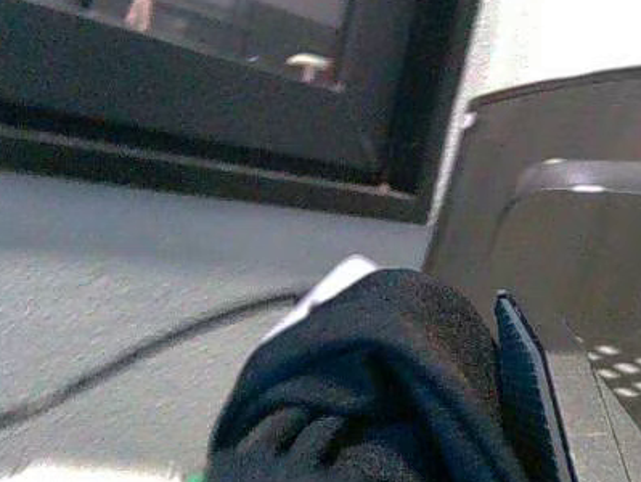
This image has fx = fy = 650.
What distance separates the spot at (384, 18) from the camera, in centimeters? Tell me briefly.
The distance between the lens and the spot at (384, 18) is 64.4 centimeters.
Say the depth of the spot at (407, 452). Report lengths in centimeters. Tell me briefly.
The depth of the spot at (407, 452) is 7.9 centimeters.
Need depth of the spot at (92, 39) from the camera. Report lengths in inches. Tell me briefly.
The camera sees the spot at (92, 39) at a depth of 18.8 inches.
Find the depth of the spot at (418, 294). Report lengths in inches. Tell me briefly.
In this image, the depth of the spot at (418, 294) is roughly 4.1 inches.
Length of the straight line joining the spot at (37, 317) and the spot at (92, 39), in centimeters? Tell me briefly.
The straight-line distance between the spot at (37, 317) and the spot at (92, 39) is 20.4 centimeters.
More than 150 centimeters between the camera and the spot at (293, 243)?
No
